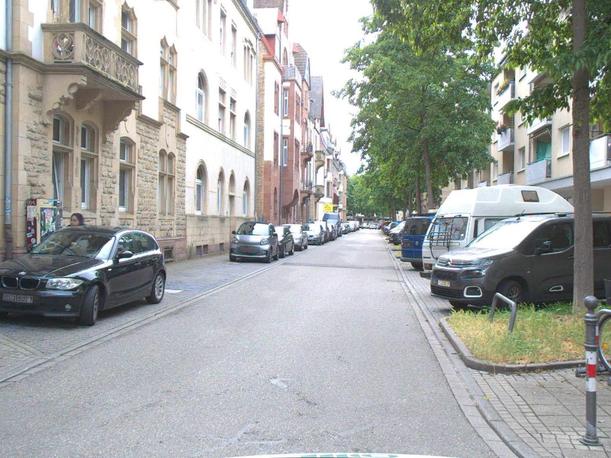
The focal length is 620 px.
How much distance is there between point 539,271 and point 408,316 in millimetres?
2512

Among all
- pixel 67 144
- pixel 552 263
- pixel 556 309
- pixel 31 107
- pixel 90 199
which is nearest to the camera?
pixel 556 309

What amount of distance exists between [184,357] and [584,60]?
6.42 metres

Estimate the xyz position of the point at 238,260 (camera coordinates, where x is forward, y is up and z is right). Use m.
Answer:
(25.42, -1.22, -2.77)

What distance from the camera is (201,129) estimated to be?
25.7 metres

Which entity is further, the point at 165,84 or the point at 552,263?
the point at 165,84

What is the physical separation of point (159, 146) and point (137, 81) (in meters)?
4.98

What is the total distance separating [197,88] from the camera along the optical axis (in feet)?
84.7

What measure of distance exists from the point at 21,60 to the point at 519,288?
33.9 feet

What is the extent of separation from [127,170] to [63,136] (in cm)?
437

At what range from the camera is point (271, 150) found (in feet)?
142

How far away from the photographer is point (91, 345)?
8.35 m

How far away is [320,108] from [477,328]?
220ft

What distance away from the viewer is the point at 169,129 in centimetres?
2166

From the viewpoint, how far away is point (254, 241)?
24.3 meters

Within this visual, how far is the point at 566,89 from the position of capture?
9.88 metres

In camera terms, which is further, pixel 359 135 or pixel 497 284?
pixel 359 135

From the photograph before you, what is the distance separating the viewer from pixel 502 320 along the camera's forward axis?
8.43 metres

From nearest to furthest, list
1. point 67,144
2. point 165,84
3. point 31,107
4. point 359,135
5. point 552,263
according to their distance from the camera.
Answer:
point 552,263, point 31,107, point 67,144, point 165,84, point 359,135

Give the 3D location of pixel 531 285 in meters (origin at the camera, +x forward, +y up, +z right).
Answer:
(11.12, -0.98, 4.10)

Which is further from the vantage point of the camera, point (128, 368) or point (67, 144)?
point (67, 144)

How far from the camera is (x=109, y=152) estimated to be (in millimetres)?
16375

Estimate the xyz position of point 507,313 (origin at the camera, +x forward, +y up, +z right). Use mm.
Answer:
(9718, -1271, 3196)
